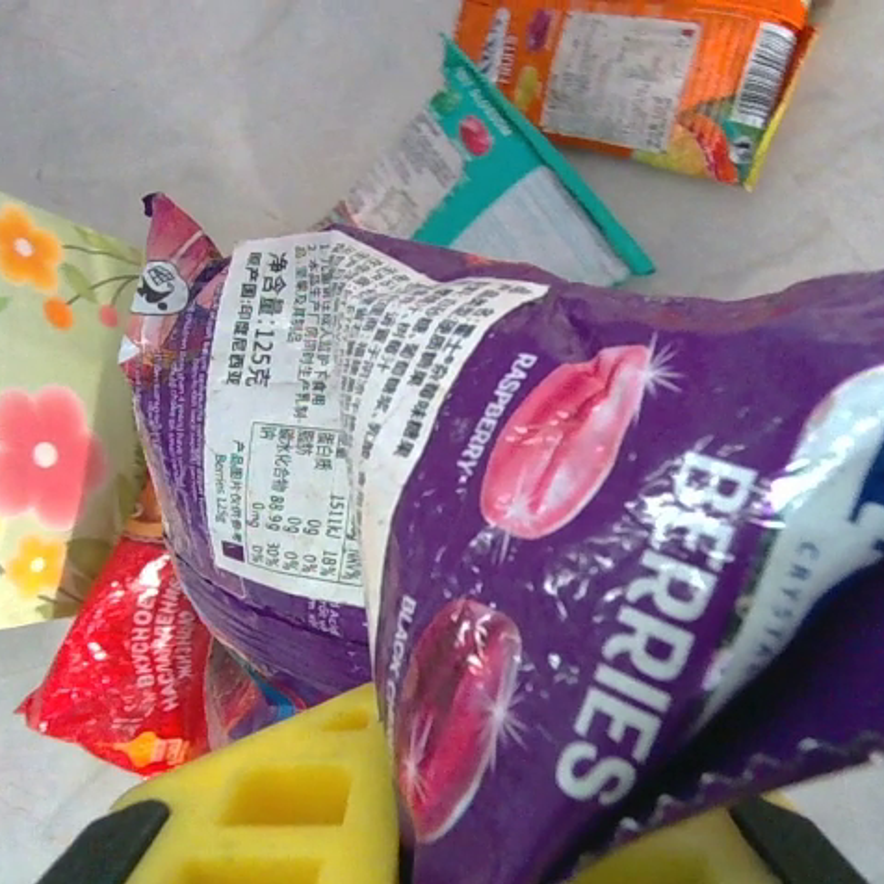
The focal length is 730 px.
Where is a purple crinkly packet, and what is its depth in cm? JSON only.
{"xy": [626, 509], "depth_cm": 4.9}
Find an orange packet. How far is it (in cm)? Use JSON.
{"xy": [673, 84], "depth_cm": 29.3}
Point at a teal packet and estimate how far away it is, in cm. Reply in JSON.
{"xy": [470, 181], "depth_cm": 30.9}
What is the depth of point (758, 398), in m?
0.048
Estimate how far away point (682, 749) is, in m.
0.048
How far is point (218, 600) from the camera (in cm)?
10.2
